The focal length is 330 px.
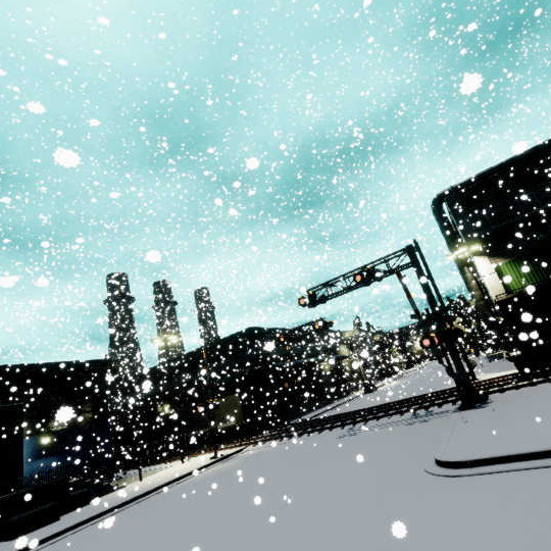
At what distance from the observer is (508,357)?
1991 centimetres

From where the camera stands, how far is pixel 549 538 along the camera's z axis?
4986 mm

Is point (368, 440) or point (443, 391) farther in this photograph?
point (443, 391)

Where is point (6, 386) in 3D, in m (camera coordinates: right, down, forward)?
(-21.48, 8.97, 26.81)

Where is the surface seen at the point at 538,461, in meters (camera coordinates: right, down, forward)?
(6.47, 4.61, 7.71)

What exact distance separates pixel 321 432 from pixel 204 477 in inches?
312

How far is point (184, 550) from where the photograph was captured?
881 cm

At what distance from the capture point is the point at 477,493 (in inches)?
283

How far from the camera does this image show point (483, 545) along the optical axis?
5296 millimetres

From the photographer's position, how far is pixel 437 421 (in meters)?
15.7

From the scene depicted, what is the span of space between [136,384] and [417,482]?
46.3 m

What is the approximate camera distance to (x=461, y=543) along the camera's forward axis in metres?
5.52

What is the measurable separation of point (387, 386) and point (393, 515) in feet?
162

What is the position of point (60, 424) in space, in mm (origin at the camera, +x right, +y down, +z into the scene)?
(-18546, 13062, 28747)

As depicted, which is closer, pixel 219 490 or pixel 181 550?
pixel 181 550

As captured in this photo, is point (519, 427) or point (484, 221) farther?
point (484, 221)

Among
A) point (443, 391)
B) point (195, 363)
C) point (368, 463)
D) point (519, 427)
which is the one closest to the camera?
point (519, 427)

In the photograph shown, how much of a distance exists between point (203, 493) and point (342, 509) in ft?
29.0

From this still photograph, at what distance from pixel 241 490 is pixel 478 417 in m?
10.2

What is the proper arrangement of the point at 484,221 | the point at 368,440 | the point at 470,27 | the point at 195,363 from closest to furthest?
the point at 470,27
the point at 368,440
the point at 484,221
the point at 195,363

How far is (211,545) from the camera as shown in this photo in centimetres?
863

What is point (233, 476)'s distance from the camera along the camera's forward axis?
1666 cm

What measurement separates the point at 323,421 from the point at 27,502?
19.3 metres
